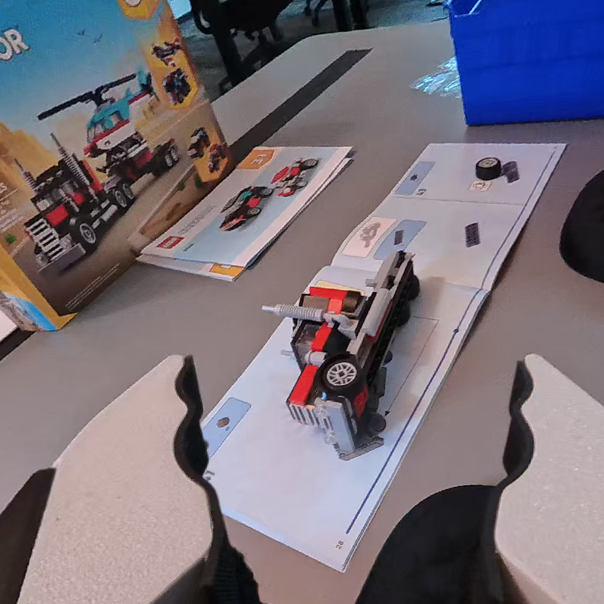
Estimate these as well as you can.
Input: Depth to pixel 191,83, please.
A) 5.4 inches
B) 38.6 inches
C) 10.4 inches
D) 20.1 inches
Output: D)
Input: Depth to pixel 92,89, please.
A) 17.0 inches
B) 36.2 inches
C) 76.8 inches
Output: A)
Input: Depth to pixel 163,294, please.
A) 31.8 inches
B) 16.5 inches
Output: B)
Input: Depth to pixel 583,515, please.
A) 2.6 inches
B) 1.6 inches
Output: A)
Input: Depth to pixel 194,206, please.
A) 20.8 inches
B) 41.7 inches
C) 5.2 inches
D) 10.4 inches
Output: A)
